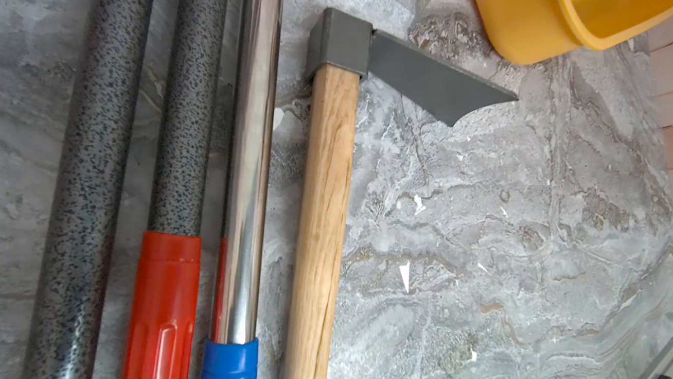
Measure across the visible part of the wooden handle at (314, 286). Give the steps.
Real size ≈ 2.4 cm
Endpoints: (293, 284), (337, 289)
Size in the image = sqrt((337 - 293)^2 + (289 - 284)^2) = 44 px
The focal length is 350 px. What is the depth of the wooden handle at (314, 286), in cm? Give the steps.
Depth = focal length * real size / size in the image = 350 * 2.4 / 44 = 19.1 cm
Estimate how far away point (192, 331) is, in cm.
15.0
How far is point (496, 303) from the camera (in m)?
0.286
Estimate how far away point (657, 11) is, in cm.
35.0
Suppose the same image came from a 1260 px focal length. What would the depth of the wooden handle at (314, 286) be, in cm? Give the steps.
Depth = focal length * real size / size in the image = 1260 * 2.4 / 44 = 68.7 cm
